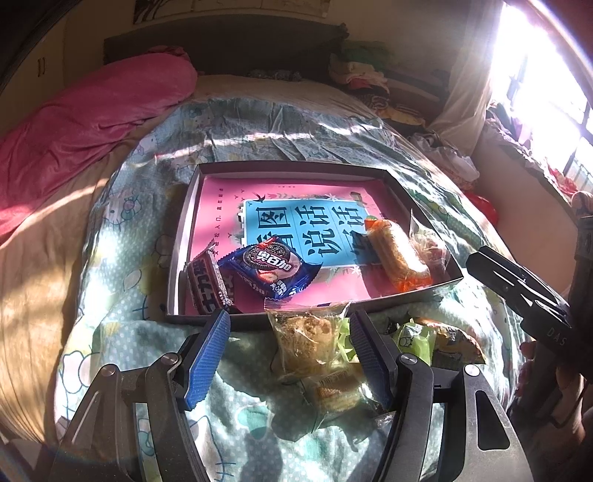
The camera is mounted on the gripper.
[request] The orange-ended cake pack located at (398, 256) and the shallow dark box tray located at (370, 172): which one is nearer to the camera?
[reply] The orange-ended cake pack
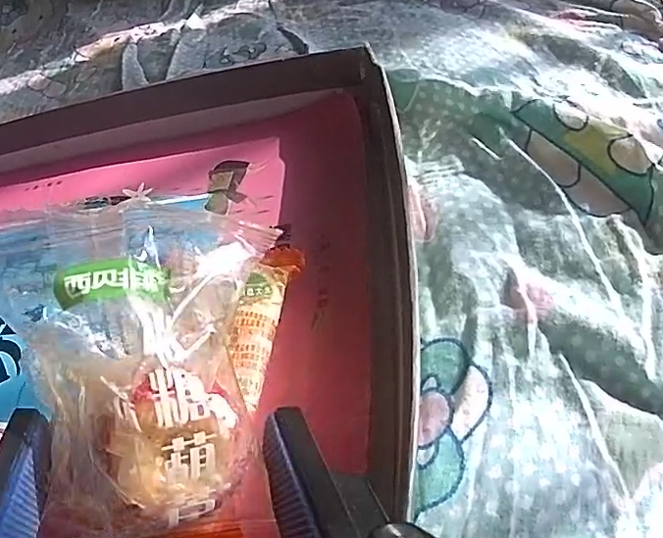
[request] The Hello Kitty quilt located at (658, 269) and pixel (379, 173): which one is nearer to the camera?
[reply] The Hello Kitty quilt located at (658, 269)
